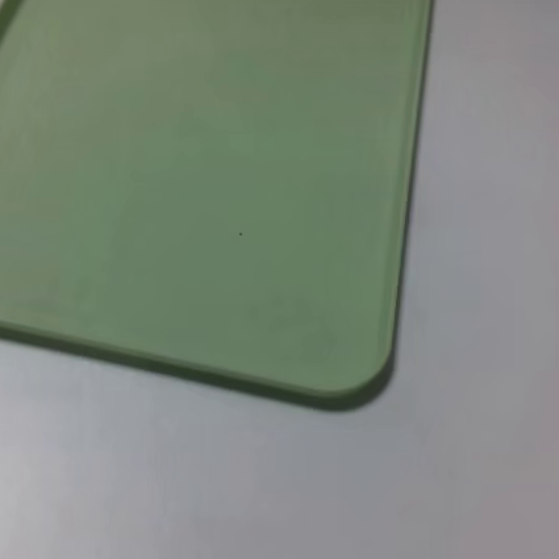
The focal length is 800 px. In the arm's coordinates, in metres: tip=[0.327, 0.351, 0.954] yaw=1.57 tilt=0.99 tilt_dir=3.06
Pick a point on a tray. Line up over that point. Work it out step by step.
Tray: at (178, 172)
Spot straight below the gripper: below the picture
Error right in the picture ≈ -0.008 m
Error up in the picture ≈ 0.246 m
Picture right, in the arm's axes = (cos(yaw), sin(yaw)) = (cos(1.57), sin(1.57)) = (0.001, 1.000)
Picture up, in the arm's axes = (-sin(yaw), cos(yaw)) = (-1.000, 0.001)
Move = error right · picture right + error up · picture up = -0.008 · (0.001, 1.000) + 0.246 · (-1.000, 0.001) = (-0.246, -0.008) m
Target = tip + move = (0.327, 0.351) + (-0.246, -0.008) = (0.081, 0.343) m
Length of the move = √((-0.246)² + (-0.008)²) = 0.246 m
Lined up before moving (within 0.02 m)? 0.246 ≥ 0.02, so no
